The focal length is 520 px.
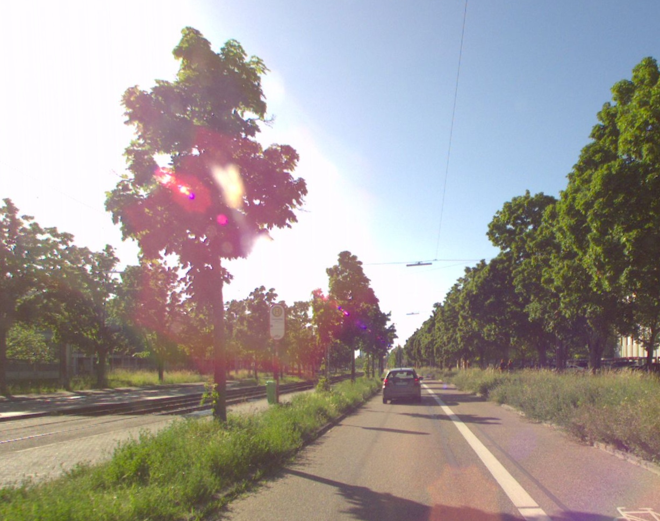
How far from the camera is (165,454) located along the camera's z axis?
23.3 feet

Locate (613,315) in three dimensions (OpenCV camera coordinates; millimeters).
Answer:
(16680, 2956, 28536)

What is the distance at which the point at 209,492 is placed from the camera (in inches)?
225

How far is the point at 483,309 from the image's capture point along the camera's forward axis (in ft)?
148

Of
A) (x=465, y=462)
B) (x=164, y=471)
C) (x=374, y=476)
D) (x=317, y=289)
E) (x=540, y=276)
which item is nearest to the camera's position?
(x=164, y=471)

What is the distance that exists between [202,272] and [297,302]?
64826 millimetres

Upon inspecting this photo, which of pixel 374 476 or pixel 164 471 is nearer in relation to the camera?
pixel 164 471

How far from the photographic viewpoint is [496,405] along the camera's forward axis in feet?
59.8

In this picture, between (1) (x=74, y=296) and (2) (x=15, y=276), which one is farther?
(1) (x=74, y=296)

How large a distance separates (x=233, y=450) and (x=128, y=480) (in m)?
1.49

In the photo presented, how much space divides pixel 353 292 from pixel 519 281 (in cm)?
1084

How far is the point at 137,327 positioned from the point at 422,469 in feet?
147

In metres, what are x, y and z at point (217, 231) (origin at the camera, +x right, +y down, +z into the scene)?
(-1.85, -0.44, 9.60)

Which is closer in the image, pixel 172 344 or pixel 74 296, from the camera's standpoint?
pixel 74 296

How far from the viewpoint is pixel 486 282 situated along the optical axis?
136ft

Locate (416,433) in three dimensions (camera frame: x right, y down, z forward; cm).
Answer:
(199, 385, 1128)

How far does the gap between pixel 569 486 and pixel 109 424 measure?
1343 cm

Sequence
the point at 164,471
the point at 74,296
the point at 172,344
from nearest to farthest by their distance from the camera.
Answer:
the point at 164,471
the point at 74,296
the point at 172,344

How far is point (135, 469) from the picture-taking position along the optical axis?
6.43m

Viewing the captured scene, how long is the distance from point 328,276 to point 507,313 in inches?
813

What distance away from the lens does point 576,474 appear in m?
6.38

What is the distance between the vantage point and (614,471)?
20.8ft

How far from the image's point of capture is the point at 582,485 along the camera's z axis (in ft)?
18.9
